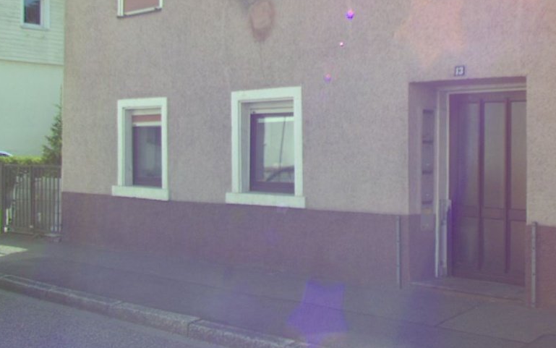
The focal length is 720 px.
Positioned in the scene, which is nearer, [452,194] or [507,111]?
[452,194]

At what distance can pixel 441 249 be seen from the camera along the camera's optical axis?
317 inches

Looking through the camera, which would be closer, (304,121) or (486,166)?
(486,166)

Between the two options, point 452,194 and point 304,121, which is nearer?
point 452,194

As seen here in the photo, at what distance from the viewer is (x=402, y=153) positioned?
7862 mm

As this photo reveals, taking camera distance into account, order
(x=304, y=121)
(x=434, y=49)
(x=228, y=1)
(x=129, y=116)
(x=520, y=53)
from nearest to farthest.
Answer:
(x=520, y=53) < (x=434, y=49) < (x=304, y=121) < (x=228, y=1) < (x=129, y=116)

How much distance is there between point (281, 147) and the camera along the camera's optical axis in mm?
10043

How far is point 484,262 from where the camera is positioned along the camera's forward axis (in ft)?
30.3

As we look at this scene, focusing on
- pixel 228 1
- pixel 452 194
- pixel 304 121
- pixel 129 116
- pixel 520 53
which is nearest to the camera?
pixel 520 53

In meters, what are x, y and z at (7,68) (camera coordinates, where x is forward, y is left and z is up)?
(22.54, 8.41, 3.21)

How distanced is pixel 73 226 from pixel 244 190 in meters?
3.97

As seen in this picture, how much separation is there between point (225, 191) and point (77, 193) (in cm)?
349

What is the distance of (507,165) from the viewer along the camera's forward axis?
9.22m

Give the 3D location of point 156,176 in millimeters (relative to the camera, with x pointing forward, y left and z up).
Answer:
(11457, 1915, -26)

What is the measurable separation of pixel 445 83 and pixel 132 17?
522 centimetres

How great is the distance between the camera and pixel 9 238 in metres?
13.2

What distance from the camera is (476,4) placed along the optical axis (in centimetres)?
719

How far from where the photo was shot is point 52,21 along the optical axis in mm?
23471

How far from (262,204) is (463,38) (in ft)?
11.0

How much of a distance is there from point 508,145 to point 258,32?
3511 millimetres

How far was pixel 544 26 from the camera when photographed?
22.1ft

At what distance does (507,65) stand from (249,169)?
12.5 ft

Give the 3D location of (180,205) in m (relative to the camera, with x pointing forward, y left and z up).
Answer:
(10.34, 1.39, -0.43)
